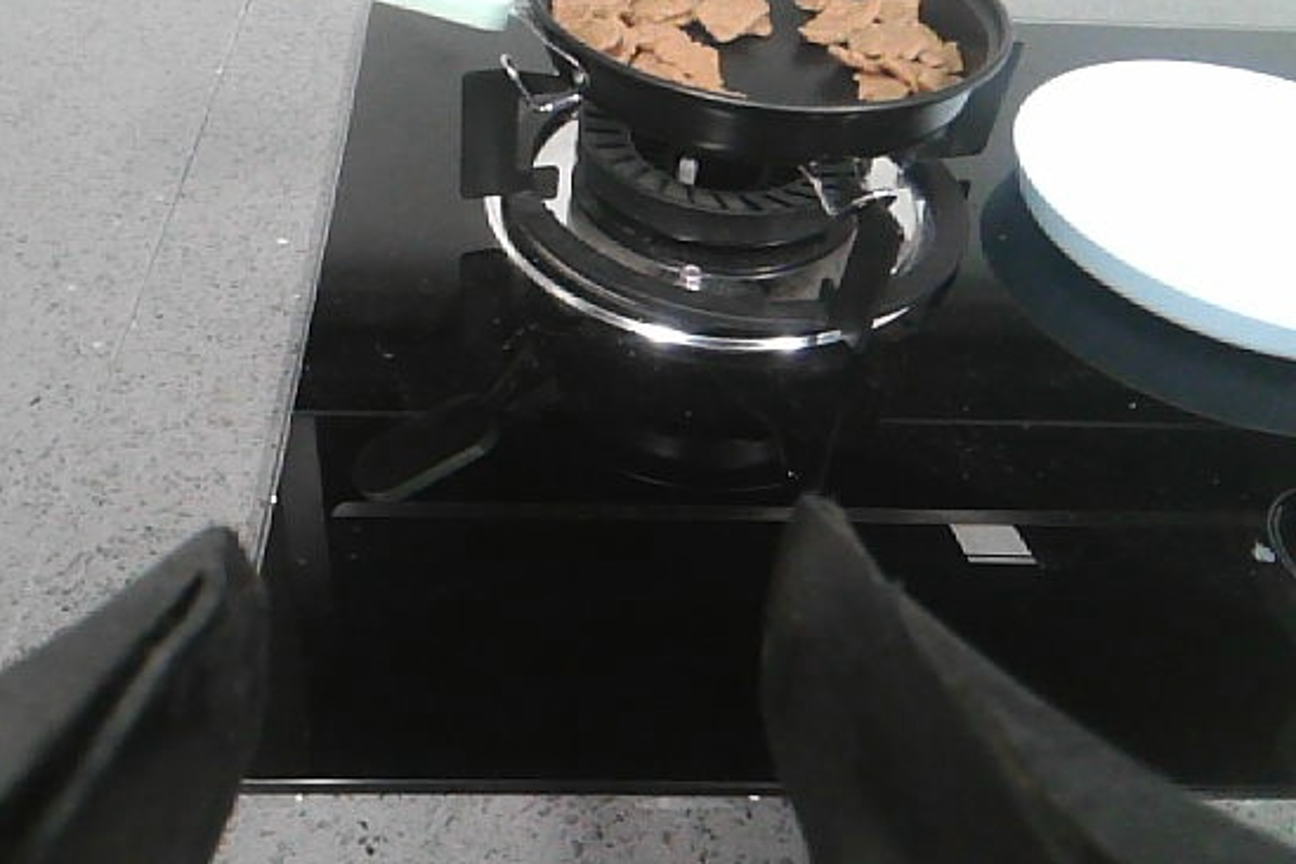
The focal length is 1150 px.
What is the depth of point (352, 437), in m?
0.356
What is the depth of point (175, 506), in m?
0.337
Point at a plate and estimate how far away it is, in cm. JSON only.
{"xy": [1150, 161], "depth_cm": 48.1}
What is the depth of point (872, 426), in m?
0.368
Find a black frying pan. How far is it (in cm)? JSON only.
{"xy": [801, 114], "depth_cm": 33.8}
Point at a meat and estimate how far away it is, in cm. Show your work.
Pixel: (879, 38)
Endpoints: (825, 46), (957, 46)
Size in the image = 957 - 825 = 132 px
True size ≈ 4.5 cm
Distance = focal length * true size / size in the image = 1150 * 4.5 / 132 = 39.2 cm
